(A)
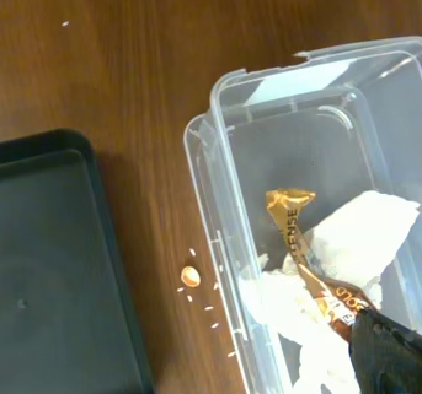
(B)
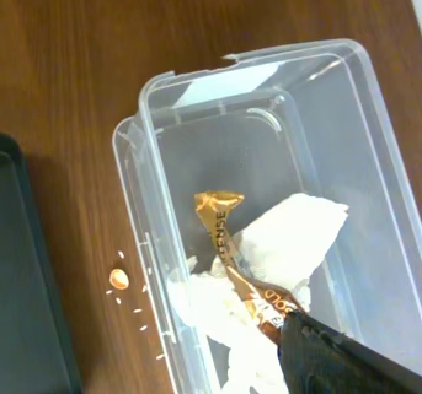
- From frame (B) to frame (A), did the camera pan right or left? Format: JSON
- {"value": "left"}
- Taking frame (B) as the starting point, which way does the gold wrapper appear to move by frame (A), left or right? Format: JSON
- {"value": "right"}
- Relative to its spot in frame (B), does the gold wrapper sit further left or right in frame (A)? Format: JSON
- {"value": "right"}
